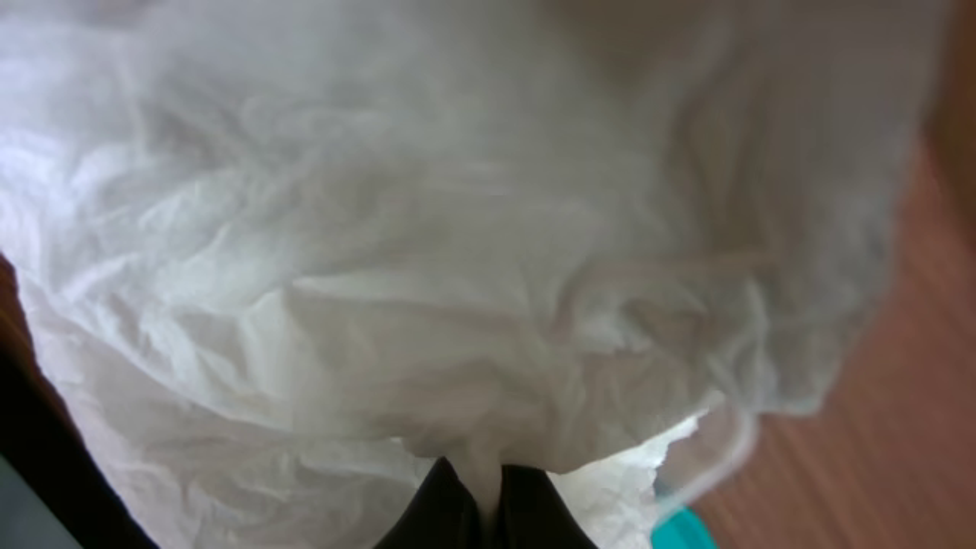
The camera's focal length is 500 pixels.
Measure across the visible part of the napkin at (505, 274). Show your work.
True size ≈ 48.2 cm
Edge pixels: (19, 274), (886, 274)
Apparent size = 886 - 19 = 867 px
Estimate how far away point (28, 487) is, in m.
0.255
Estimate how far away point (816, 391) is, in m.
0.320
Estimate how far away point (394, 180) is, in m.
0.244
